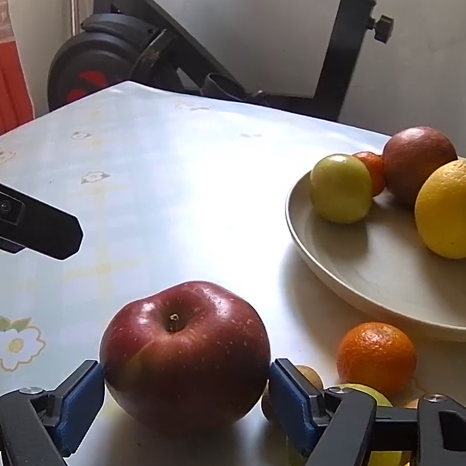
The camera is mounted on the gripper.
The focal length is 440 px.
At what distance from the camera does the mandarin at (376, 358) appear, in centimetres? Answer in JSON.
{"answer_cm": 17.3}
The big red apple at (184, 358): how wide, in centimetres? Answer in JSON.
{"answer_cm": 5.5}
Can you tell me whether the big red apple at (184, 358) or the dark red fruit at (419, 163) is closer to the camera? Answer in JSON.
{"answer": "big red apple"}
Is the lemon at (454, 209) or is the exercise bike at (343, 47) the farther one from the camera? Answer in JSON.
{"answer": "exercise bike"}
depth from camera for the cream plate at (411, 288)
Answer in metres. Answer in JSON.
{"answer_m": 0.237}
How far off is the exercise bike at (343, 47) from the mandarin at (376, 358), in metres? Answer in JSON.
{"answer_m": 0.720}
